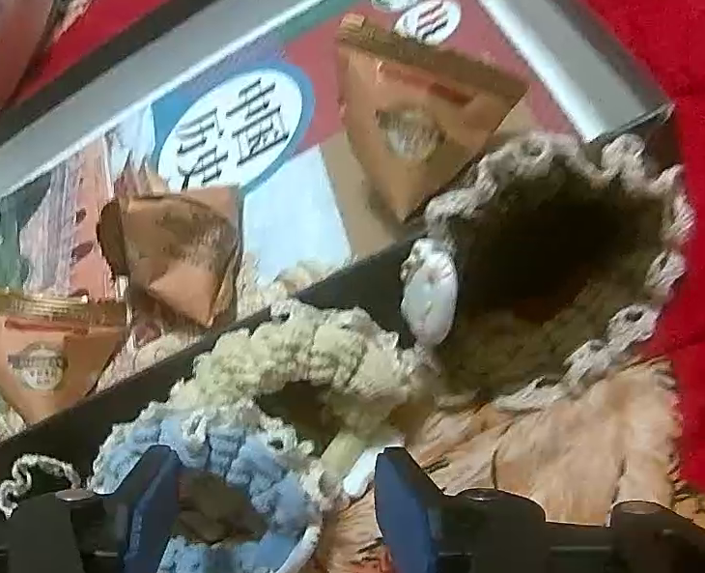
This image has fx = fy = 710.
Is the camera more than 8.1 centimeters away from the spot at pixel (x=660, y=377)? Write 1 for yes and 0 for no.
1
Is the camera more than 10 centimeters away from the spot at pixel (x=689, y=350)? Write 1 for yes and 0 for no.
1
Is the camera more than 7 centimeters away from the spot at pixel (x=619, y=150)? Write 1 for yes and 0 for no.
1
